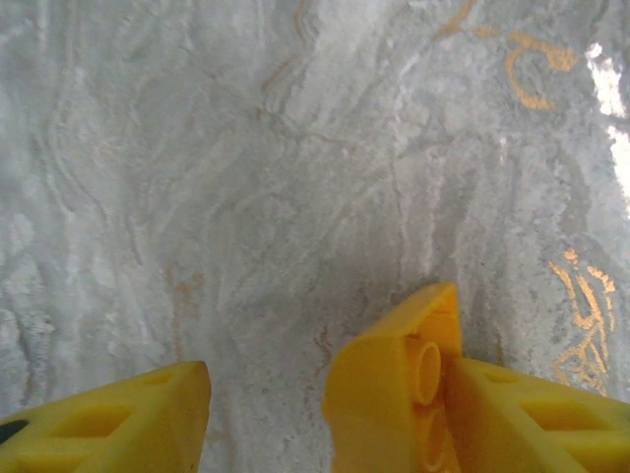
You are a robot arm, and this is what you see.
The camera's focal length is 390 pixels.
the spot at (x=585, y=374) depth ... 9.4 cm
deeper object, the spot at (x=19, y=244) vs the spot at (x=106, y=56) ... The spot at (x=19, y=244)
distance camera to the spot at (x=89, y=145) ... 12.5 cm
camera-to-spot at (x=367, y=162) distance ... 10.0 cm
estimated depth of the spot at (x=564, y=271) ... 9.1 cm
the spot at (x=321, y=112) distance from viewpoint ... 10.2 cm
